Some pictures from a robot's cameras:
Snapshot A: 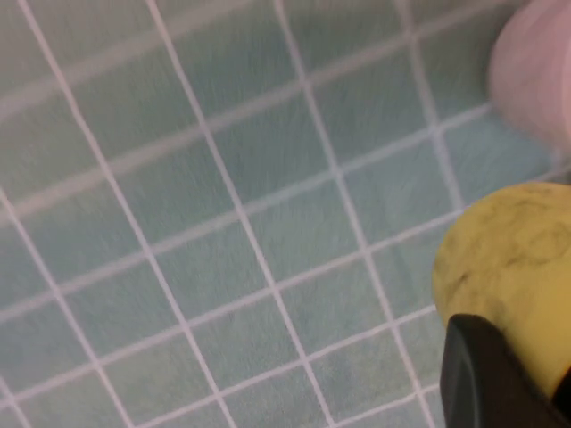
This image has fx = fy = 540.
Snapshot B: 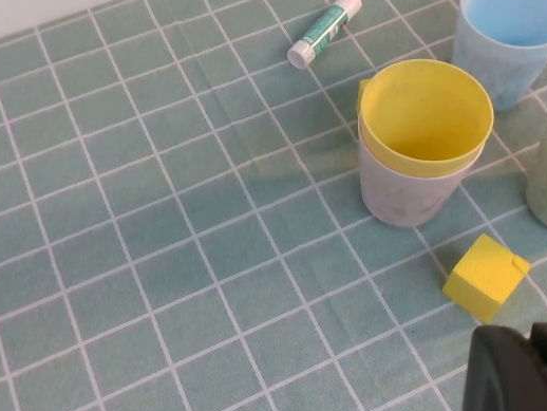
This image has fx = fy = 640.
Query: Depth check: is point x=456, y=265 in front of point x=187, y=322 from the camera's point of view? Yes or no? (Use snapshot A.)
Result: yes
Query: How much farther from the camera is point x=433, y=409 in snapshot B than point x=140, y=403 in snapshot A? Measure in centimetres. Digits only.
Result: 11.4
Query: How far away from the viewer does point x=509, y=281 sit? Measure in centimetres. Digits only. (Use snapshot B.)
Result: 39.2
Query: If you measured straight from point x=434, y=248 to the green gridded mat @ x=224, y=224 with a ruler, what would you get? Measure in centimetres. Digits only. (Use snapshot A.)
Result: 10.2
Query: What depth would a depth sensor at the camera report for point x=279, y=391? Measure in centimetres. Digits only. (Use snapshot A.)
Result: 27.9
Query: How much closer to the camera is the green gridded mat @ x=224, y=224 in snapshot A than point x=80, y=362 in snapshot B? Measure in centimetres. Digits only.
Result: 15.4
